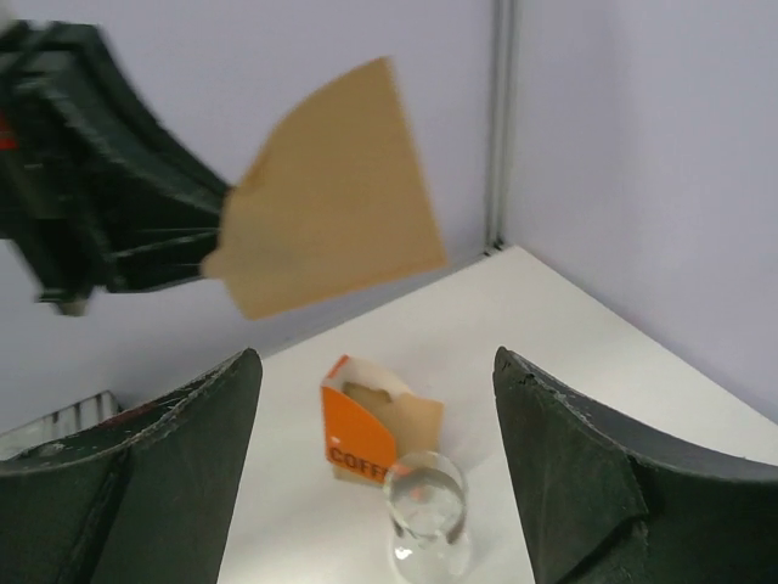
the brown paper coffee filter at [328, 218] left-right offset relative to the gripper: Left 2.3 centimetres
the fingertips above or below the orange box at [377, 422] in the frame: Above
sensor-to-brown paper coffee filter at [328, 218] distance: 21.6 centimetres
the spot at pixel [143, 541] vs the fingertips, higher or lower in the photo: Lower
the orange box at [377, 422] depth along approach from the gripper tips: 14.3 centimetres
